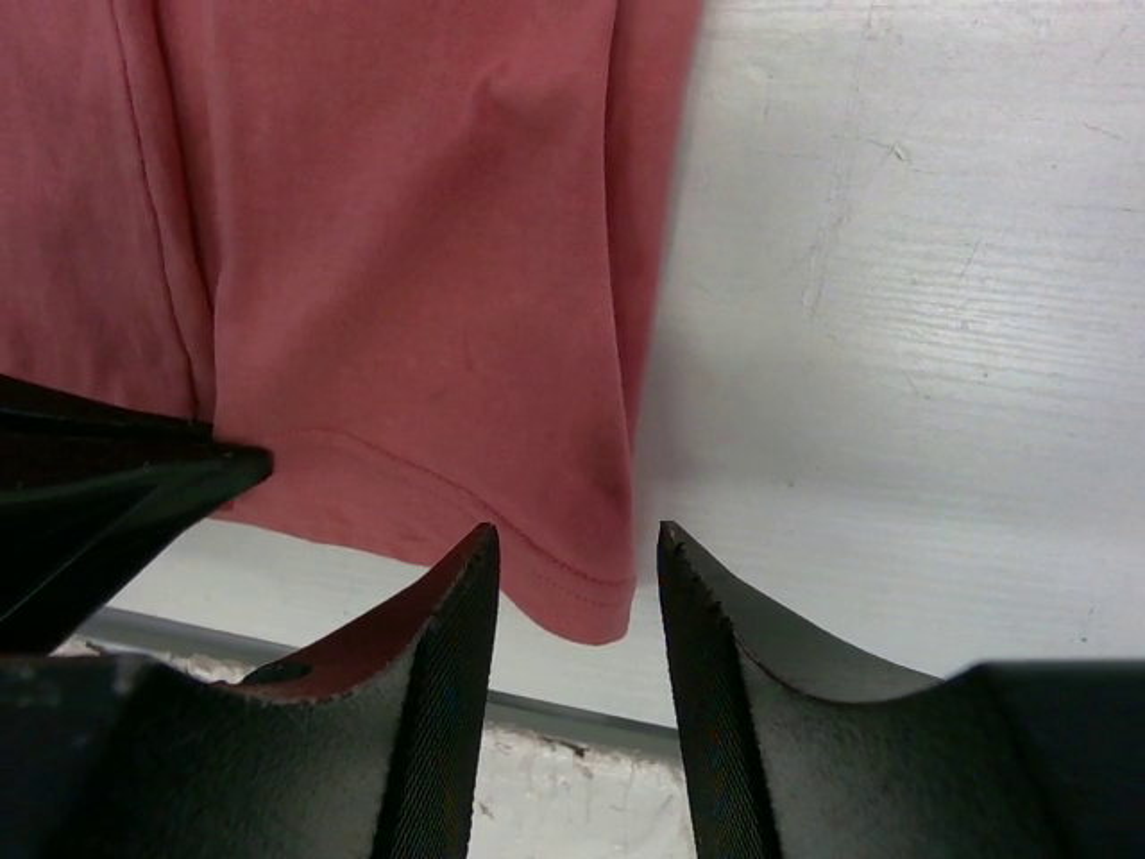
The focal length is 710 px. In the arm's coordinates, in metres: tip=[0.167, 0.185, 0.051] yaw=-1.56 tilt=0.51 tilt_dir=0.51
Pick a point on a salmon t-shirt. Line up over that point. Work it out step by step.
Salmon t-shirt: at (351, 233)
Going straight down, the gripper lands at: (611, 465)
Gap right in the image ≈ -0.064 m
Gap up in the image ≈ 0.054 m
Image right, in the arm's axes = (cos(yaw), sin(yaw)) = (cos(-1.56), sin(-1.56)) = (0.011, -1.000)
Image up, in the arm's axes = (-sin(yaw), cos(yaw)) = (1.000, 0.011)
Move = gap right · image right + gap up · image up = -0.064 · (0.011, -1.000) + 0.054 · (1.000, 0.011) = (0.053, 0.065) m
New position = tip + move = (0.167, 0.185) + (0.053, 0.065) = (0.220, 0.250) m
Length of the move = √(0.053² + 0.065²) = 0.084 m
Lined up already (within 0.02 m)? 0.084 ≥ 0.02, so no
